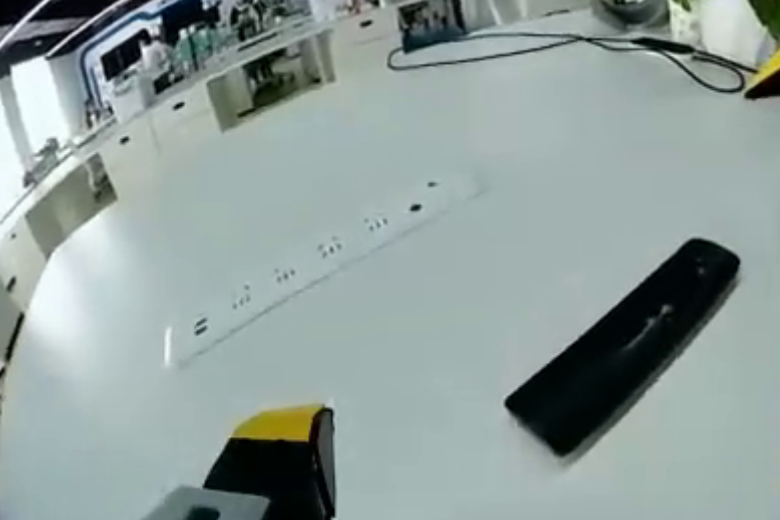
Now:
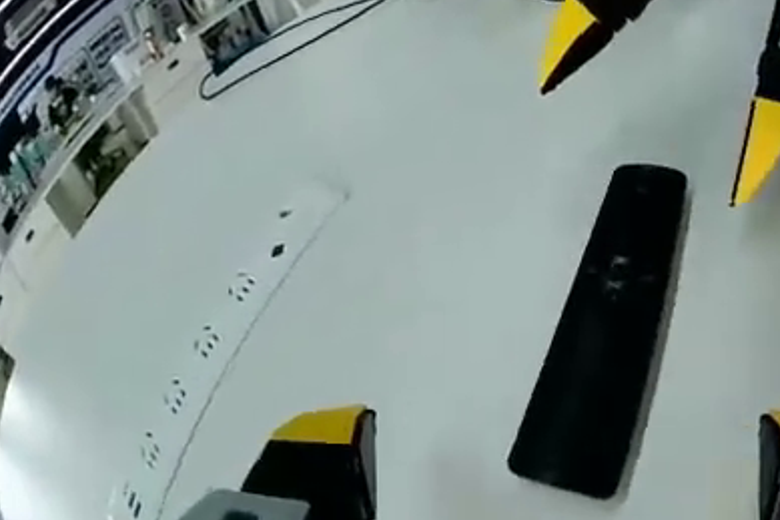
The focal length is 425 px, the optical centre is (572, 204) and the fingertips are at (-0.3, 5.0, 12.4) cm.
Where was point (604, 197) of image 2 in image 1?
[671, 256]
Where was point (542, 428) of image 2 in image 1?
[549, 390]
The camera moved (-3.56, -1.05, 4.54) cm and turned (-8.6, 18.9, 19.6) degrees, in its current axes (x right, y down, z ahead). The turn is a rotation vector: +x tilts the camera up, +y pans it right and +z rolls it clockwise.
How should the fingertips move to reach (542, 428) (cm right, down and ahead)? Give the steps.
Same point in image 1: (549, 390)
Lens distortion: too large to triangulate
Depth by eye: about 13.2 cm
Right of the camera: about -1.0 cm
Down from the camera: about 7.7 cm
From the fingertips = (right, down, depth) - fingertips = (-1.0, 7.7, 13.2) - (-0.3, 5.0, 12.4) = (-0.7, 2.7, 0.8) cm
Between the fingers? no
